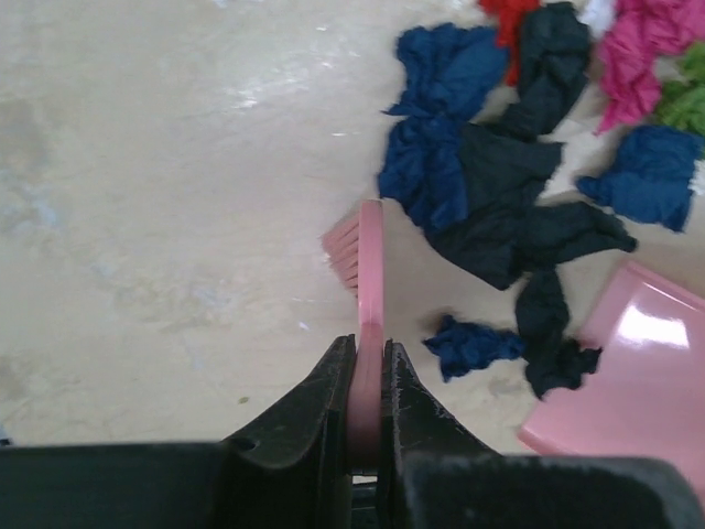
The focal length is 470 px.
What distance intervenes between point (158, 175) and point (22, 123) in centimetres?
8.1

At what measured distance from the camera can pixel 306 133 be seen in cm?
25.4

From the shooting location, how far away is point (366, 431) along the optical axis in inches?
3.67

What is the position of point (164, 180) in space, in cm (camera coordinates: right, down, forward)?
(-10.7, -4.8, 28.3)

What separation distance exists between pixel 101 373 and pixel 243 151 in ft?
0.690

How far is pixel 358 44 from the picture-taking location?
230mm

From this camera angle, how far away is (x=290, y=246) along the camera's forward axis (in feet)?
0.935

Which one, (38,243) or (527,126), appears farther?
(38,243)

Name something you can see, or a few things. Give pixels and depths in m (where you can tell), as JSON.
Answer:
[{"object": "pink brush", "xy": [368, 265]}, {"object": "heaped paper scraps", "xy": [517, 209], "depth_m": 0.237}]

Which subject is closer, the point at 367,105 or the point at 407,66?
the point at 407,66

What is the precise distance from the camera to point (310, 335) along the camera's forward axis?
311 mm

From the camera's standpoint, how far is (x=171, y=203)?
0.947 feet

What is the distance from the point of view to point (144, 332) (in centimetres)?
33.6

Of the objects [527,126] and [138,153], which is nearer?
[527,126]

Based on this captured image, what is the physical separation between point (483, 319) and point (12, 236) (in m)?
0.303

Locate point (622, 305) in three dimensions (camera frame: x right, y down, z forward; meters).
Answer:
(0.156, 0.024, 0.258)

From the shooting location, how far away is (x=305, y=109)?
249mm

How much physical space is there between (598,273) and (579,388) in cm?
7.9
